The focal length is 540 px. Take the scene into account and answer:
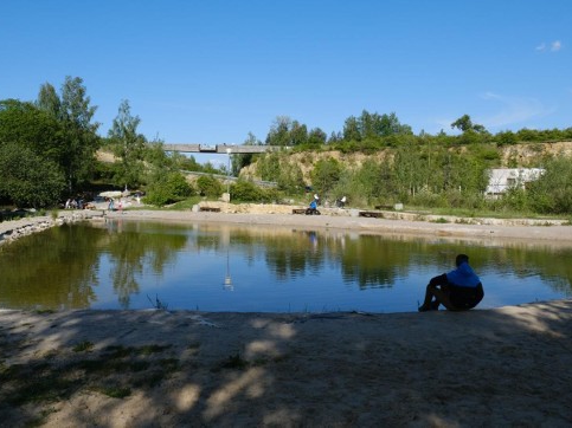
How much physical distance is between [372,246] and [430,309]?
52.1ft

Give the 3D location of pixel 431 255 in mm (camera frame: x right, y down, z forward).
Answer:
(6163, 1779, 22349)

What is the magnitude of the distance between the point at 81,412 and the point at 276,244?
21.2 metres

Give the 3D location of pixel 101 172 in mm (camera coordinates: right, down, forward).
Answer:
(-26226, -5980, 77667)

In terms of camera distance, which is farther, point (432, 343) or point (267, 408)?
point (432, 343)

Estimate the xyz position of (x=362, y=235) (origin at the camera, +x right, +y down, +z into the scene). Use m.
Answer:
(4.63, 1.32, 31.96)

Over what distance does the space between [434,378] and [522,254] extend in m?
19.4

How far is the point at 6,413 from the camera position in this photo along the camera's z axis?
541 centimetres

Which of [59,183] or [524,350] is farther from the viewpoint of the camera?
[59,183]

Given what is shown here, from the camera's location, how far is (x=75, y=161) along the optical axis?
60360 mm

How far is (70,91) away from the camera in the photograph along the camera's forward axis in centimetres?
6326

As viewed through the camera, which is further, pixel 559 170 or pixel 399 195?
pixel 399 195

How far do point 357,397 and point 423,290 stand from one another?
9878 millimetres

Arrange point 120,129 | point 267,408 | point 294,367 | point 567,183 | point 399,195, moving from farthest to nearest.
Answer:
point 120,129, point 399,195, point 567,183, point 294,367, point 267,408

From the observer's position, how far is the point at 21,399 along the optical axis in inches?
224

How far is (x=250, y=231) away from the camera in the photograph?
34.6 meters

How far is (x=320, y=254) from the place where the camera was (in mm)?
22564

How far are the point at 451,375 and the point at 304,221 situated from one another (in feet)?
110

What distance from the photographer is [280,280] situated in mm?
16375

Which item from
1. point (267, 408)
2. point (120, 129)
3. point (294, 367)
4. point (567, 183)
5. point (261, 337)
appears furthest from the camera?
point (120, 129)

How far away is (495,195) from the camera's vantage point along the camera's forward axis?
51004 mm

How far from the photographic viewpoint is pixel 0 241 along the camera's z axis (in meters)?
25.3

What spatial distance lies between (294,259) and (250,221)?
2049cm
